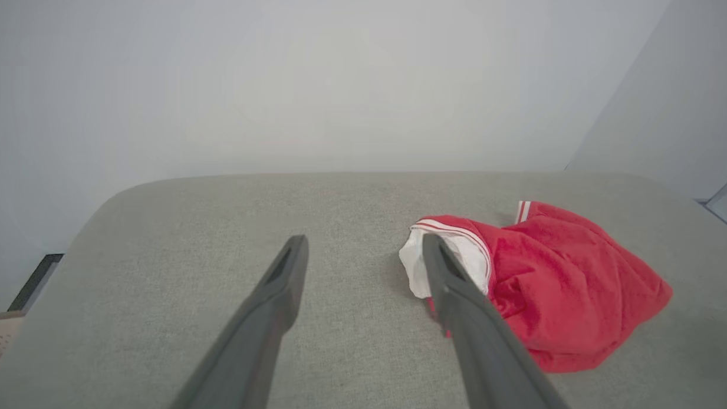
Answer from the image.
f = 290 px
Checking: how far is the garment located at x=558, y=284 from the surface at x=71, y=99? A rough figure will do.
73cm

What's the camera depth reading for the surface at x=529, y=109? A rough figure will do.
64cm

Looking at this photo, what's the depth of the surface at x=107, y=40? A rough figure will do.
41cm

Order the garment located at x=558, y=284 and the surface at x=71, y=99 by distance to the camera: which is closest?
the garment located at x=558, y=284

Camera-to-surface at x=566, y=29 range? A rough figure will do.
53cm

